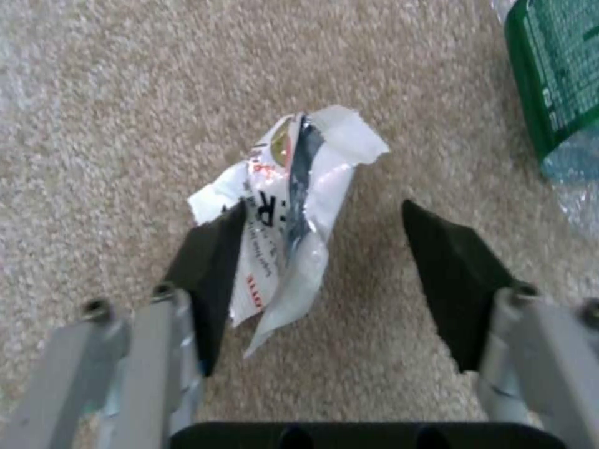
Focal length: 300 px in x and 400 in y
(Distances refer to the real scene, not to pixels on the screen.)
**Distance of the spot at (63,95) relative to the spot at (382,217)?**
6 inches

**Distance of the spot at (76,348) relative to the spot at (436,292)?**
4 inches

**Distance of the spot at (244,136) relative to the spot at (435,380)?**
4 inches

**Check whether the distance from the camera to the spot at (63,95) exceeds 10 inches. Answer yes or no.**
no

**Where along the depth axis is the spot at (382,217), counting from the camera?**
5 inches

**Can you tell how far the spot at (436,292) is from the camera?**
4 inches

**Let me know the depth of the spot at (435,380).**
5 inches

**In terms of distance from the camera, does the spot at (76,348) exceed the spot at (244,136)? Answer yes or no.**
no

